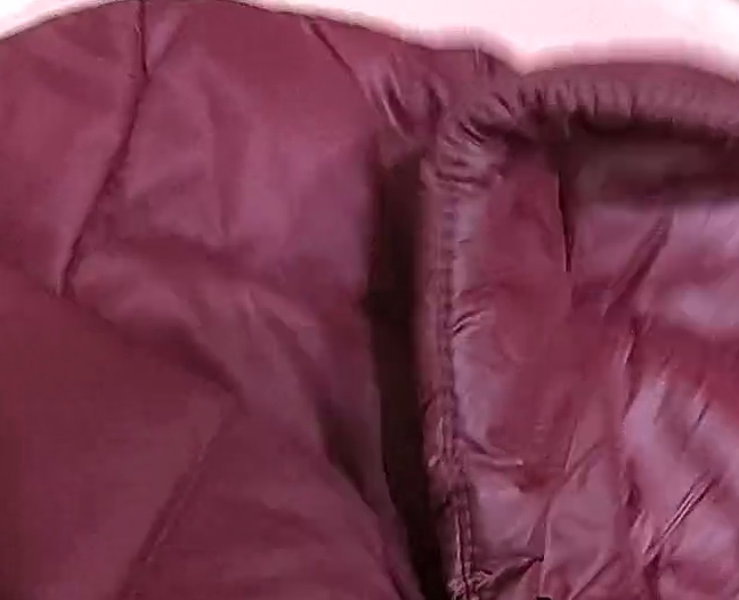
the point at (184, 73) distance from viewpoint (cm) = 14.5
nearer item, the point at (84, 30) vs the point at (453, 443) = point at (453, 443)
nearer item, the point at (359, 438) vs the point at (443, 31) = point at (359, 438)
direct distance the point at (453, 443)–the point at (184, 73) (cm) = 9.7
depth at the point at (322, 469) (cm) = 11.5
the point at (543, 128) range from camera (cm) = 13.1
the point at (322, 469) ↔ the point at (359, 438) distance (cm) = 0.9
